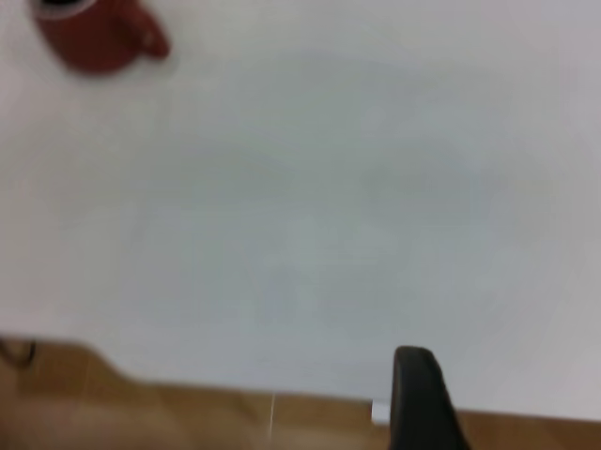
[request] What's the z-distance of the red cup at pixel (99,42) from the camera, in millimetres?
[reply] Somewhere near 488 millimetres.
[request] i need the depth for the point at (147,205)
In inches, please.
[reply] About 19.7 inches from the camera.
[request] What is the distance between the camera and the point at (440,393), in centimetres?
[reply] Roughly 10.4 centimetres.
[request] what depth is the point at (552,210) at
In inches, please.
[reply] The point at (552,210) sits about 19.5 inches away.
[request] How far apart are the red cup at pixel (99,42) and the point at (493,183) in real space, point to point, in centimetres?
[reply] Somewhere around 36.0 centimetres.
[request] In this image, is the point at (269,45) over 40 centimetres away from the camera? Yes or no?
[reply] Yes.
